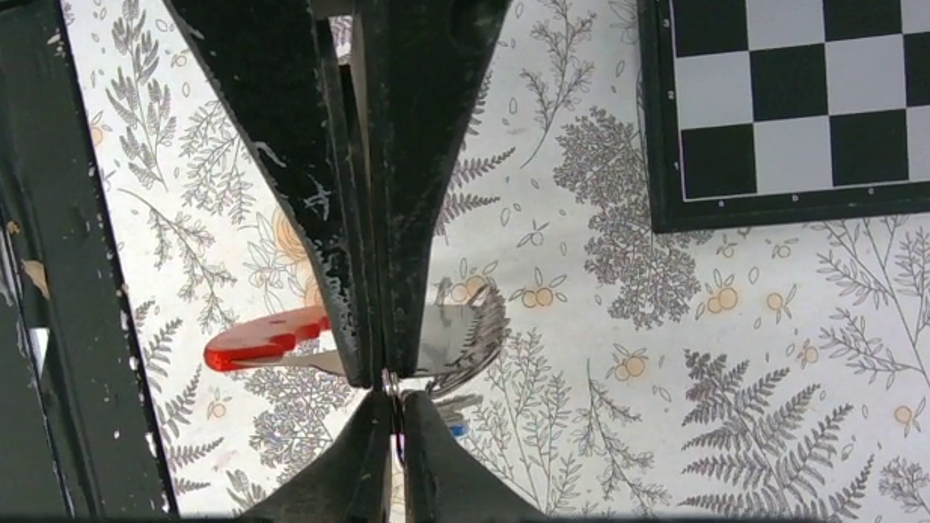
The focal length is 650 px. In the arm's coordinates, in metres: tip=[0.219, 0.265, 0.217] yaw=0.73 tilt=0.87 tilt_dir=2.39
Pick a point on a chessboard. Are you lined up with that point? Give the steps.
Chessboard: at (835, 95)
Going straight down, the gripper lands at: (439, 353)
Gap right in the image ~ 0.195 m
Gap up in the image ~ 0.128 m
Image right, in the arm's axes = (cos(yaw), sin(yaw)) = (cos(0.73), sin(0.73)) = (0.745, 0.667)
Image up, in the arm's axes = (-sin(yaw), cos(yaw)) = (-0.667, 0.745)
Move = gap right * image right + gap up * image up = 0.195 * (0.745, 0.667) + 0.128 * (-0.667, 0.745) = (0.060, 0.225) m
Goal = tip + move = (0.219, 0.265) + (0.060, 0.225) = (0.279, 0.490) m
Distance to move = sqrt(0.060**2 + 0.225**2) = 0.233 m
Lined up (within 0.02 m)? 0.233 >= 0.02, so no
